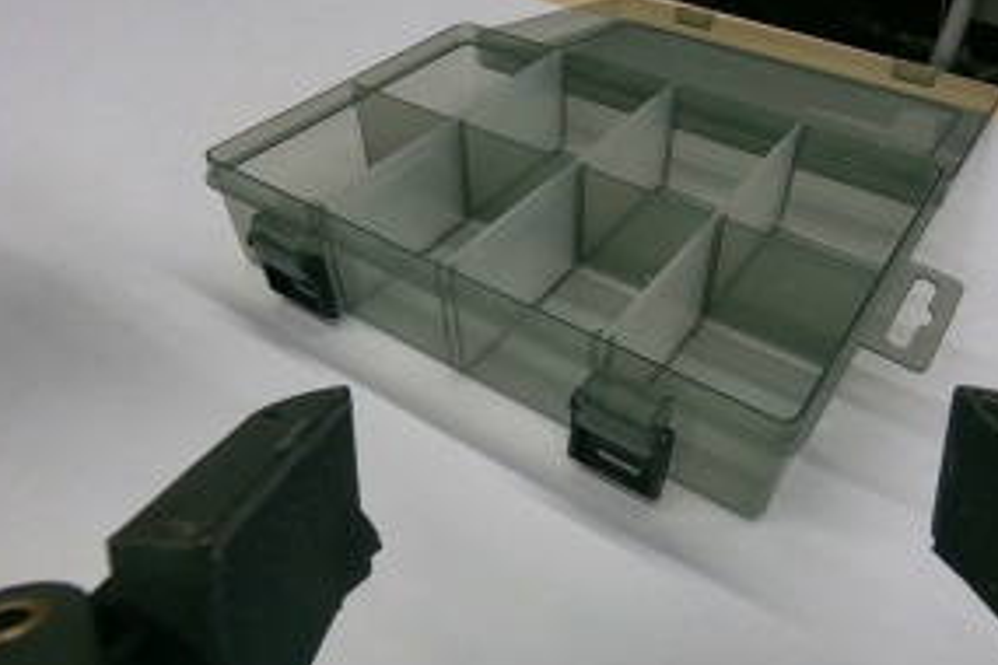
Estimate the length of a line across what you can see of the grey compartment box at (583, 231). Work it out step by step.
Actual span ≈ 22.2 cm
Opposite edges: (229, 140), (948, 325)
Apparent span = √((948 - 229)² + (325 - 140)²) = 742 px
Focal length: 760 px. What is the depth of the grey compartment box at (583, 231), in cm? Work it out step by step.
Depth = focal length · actual span / apparent span = 760 · 22.2 / 742 = 22.7 cm
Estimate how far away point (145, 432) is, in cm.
21.1
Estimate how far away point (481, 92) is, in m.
0.323
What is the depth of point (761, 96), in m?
0.352
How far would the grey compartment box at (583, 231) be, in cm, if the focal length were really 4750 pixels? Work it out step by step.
Depth = focal length · actual span / apparent span = 4750 · 22.2 / 742 = 142.1 cm
